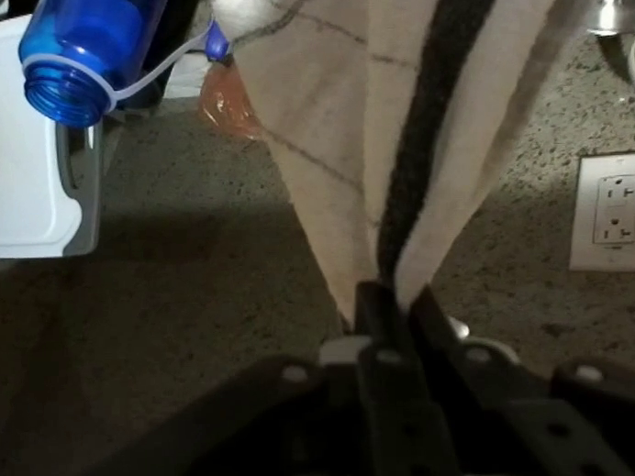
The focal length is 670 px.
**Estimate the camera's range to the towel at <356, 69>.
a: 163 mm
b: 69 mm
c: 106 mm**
a

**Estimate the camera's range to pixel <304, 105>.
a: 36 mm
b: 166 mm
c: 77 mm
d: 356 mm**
b

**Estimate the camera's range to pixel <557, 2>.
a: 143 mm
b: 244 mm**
a

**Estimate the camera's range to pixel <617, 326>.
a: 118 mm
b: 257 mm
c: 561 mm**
c

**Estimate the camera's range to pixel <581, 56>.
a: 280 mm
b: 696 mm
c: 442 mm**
b

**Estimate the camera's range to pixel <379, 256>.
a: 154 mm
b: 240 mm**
a

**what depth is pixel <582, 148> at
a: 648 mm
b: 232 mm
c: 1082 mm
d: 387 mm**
a

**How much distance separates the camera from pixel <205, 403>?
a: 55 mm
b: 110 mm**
b

